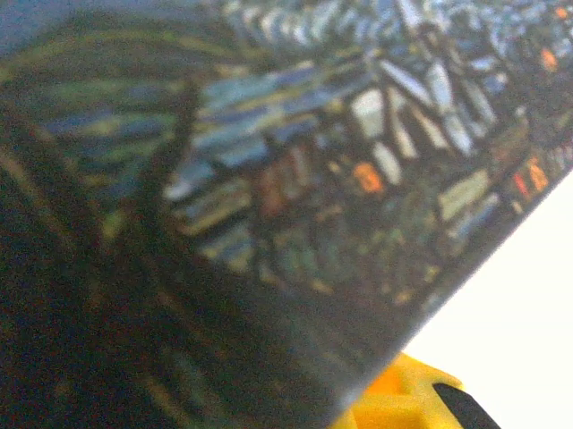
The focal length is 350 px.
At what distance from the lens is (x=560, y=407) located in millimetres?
146

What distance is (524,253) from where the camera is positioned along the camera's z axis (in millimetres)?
155

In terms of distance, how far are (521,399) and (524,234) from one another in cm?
6.9

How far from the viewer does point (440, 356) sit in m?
0.125

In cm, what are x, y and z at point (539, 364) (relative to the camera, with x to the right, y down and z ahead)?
(10.8, 6.2, 14.6)

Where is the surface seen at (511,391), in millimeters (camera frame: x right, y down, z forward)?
(90, 69, 137)

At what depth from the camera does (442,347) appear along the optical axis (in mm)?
126

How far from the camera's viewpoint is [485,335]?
0.136 m

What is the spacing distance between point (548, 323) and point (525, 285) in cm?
2.0

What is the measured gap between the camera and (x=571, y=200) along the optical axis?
17.9cm

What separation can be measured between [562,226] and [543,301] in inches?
1.69

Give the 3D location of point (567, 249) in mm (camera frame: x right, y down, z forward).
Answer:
(139, 17, 169)

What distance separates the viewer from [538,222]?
16.4 cm

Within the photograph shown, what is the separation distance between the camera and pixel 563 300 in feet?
0.527

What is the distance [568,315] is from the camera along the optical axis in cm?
16.0
